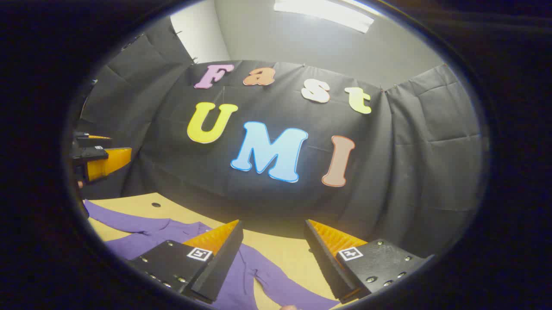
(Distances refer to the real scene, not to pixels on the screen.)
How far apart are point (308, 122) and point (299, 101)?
171 millimetres

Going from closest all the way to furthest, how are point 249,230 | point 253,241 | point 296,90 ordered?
point 253,241
point 249,230
point 296,90

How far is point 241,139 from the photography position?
715 mm

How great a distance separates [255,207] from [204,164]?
0.38 meters

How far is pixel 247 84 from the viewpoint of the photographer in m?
0.80

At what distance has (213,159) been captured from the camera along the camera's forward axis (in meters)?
0.69

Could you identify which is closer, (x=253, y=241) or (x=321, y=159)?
(x=253, y=241)

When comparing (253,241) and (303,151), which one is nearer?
(253,241)

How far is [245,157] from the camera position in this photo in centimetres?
69.1

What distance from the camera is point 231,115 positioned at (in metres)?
0.75

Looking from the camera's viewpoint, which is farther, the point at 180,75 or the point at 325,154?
the point at 180,75

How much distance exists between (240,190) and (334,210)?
1.722ft

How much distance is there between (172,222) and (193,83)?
1.12 meters

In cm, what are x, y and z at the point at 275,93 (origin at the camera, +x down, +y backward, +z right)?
(-46.5, -78.0, -1.2)

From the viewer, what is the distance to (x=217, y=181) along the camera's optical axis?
0.67m

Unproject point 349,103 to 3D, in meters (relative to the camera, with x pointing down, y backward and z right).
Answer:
(-0.416, -0.764, 0.482)

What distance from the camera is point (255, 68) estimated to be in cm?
83.6

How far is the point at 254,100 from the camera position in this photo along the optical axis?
0.77 meters

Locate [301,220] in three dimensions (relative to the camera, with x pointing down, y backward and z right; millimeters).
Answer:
(373, -665, 128)

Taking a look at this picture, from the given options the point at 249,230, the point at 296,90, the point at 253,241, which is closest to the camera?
the point at 253,241

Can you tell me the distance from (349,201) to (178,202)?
3.302ft

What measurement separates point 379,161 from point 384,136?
0.689ft

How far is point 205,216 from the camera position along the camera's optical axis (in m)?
0.64
